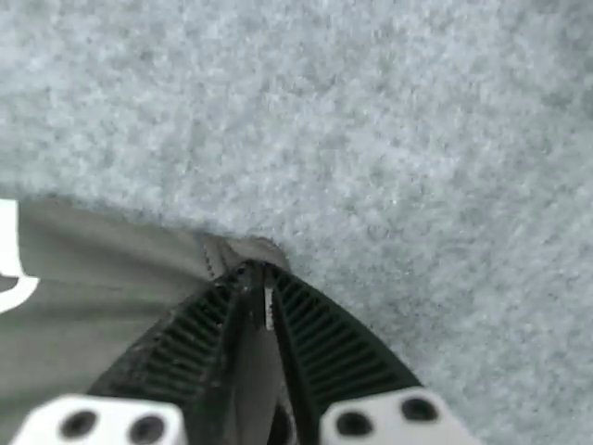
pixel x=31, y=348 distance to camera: 0.117 m
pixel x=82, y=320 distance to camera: 0.117 m
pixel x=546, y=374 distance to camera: 0.142 m
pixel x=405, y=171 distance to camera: 0.116 m
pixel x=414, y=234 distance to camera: 0.122 m
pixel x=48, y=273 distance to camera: 0.111 m
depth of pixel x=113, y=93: 0.105 m
